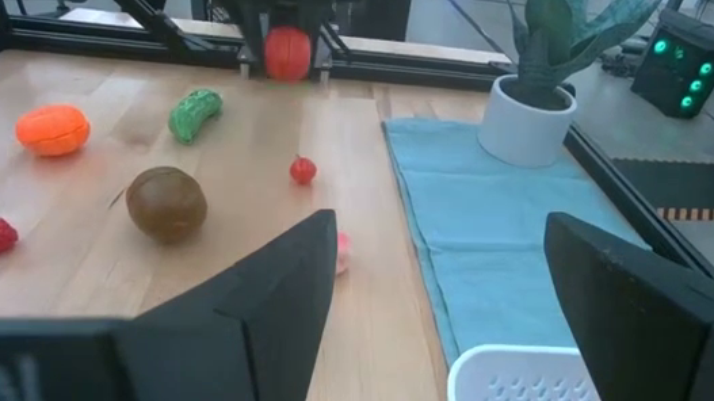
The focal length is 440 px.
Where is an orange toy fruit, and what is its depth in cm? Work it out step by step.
Position in the image: (52, 129)
Endpoints: (52, 104), (52, 155)
Size in pixels = 155 - 104 = 51 px
True size ≈ 4.5 cm
Depth = focal length · true size / size in pixels = 440 · 4.5 / 51 = 38.8 cm
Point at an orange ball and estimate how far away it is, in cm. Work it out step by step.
Position in the image: (286, 42)
Endpoints: (287, 26), (287, 80)
Size in pixels = 80 - 26 = 54 px
True size ≈ 4.5 cm
Depth = focal length · true size / size in pixels = 440 · 4.5 / 54 = 36.7 cm
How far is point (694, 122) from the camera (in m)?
2.89
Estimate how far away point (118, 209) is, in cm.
35.5
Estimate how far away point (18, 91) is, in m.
0.47
